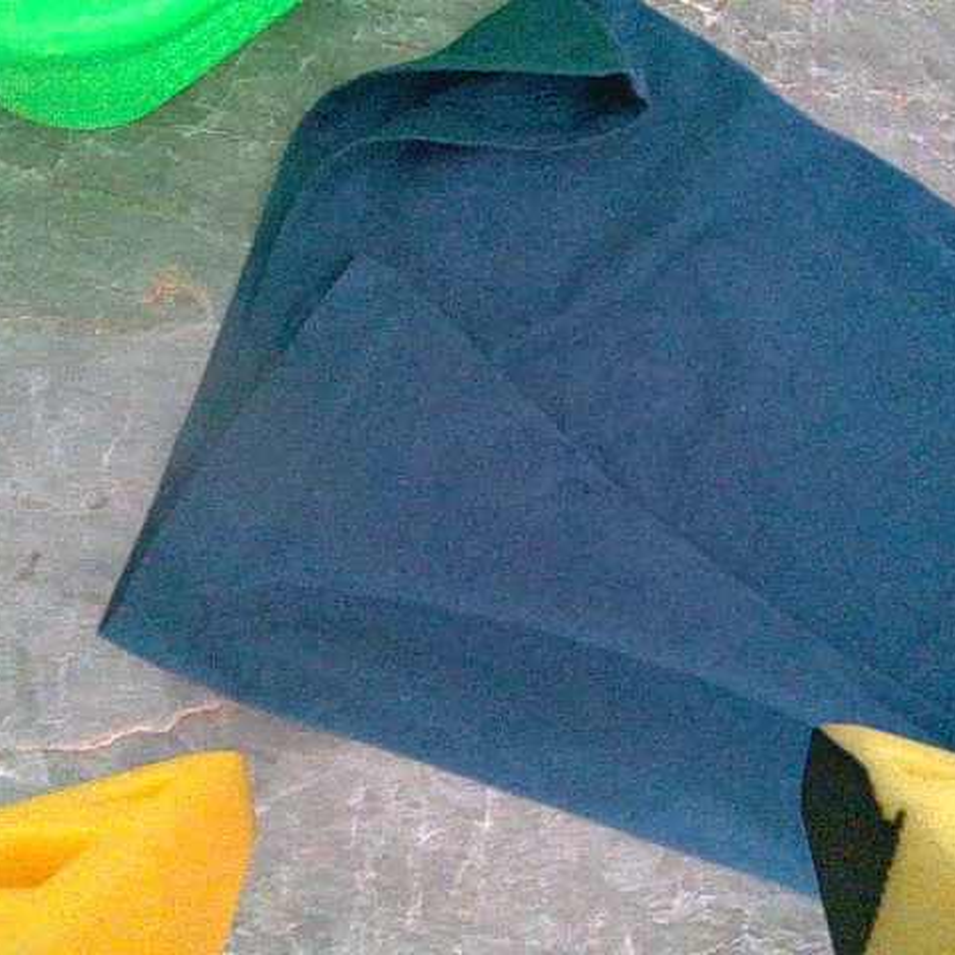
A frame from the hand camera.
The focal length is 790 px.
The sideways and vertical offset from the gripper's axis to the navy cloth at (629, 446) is 1.5 inches to the right and 1.7 inches down.
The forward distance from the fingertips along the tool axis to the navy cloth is 7.8 inches.
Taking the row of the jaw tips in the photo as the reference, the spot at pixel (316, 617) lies above it.
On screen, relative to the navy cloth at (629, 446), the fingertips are lower.
